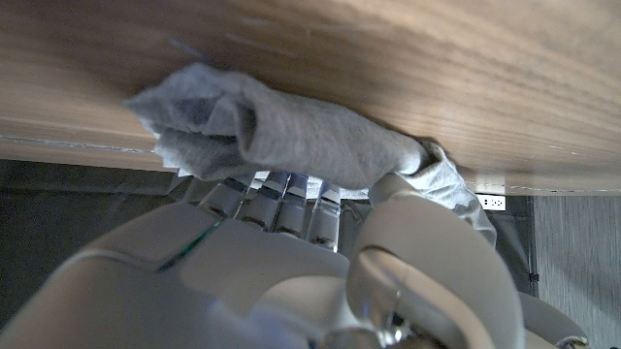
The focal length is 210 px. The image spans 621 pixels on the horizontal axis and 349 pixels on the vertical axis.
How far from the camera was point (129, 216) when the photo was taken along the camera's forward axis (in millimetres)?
442

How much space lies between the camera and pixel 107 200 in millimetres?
436

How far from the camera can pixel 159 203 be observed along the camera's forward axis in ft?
1.507

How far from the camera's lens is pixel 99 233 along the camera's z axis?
16.73 inches

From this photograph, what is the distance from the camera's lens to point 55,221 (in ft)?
1.337

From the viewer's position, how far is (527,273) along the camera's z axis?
32.32 inches

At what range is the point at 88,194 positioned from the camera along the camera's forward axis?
42.9 cm

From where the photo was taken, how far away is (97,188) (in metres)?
0.434
